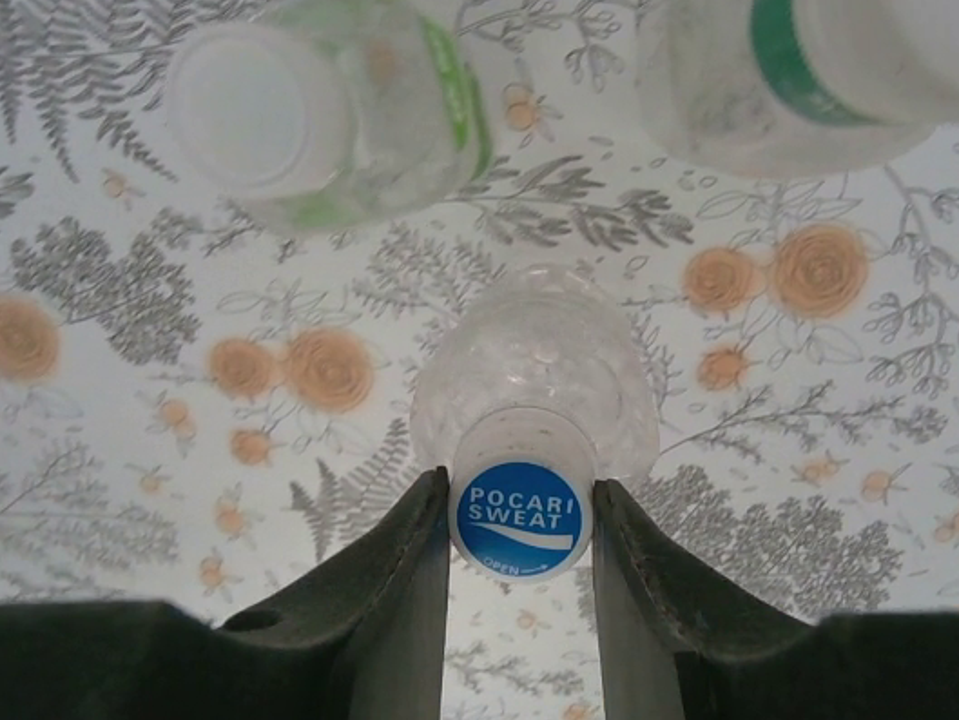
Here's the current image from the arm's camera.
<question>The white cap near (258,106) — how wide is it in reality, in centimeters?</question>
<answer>3.4 centimeters.</answer>
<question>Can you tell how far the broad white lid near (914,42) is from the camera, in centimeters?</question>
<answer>8.7 centimeters.</answer>
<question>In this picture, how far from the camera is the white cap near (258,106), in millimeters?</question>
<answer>133 millimeters.</answer>
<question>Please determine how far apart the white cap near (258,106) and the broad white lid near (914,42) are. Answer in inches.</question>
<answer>4.3 inches.</answer>
